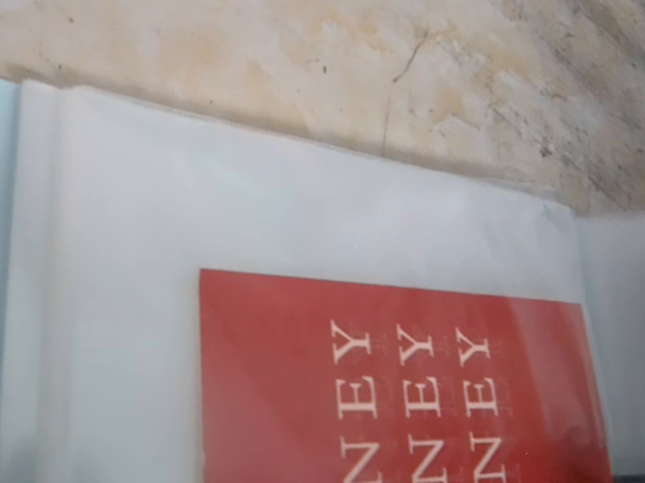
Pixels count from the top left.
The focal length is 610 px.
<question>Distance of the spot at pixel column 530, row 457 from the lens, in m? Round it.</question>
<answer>Its depth is about 0.19 metres.</answer>
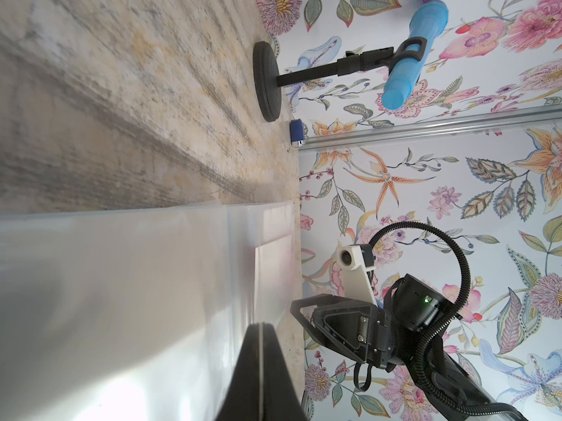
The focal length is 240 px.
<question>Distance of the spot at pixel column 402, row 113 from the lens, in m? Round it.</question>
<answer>Its depth is about 0.70 metres.</answer>
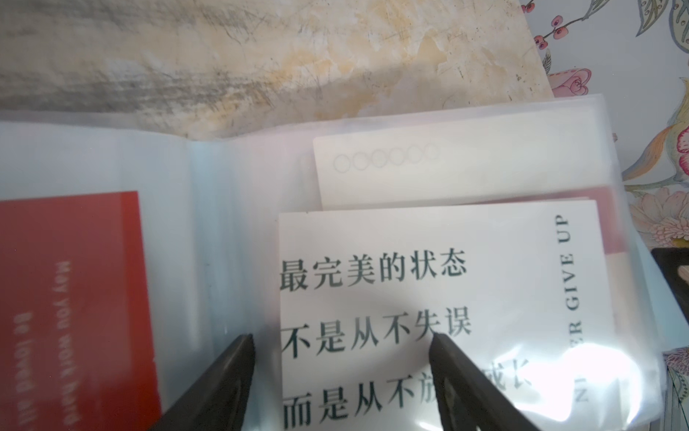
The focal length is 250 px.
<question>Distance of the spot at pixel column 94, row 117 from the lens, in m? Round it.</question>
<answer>Its depth is about 0.09 metres.</answer>
